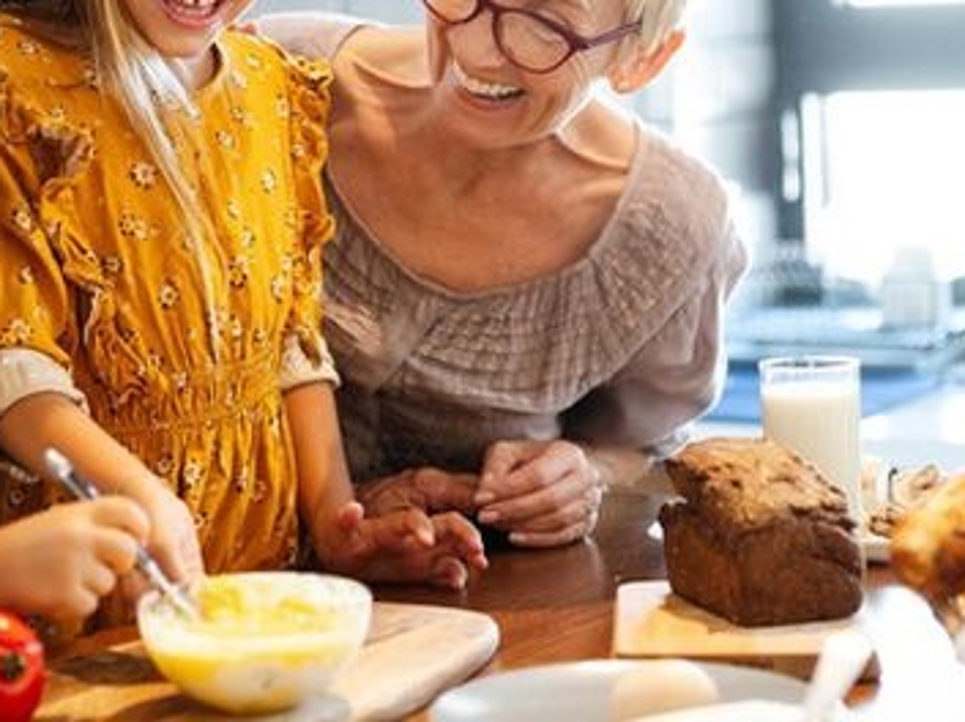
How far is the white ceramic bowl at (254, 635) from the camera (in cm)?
171.0
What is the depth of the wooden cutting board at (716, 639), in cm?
186.1
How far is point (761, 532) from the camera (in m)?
1.90
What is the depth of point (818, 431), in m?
2.18
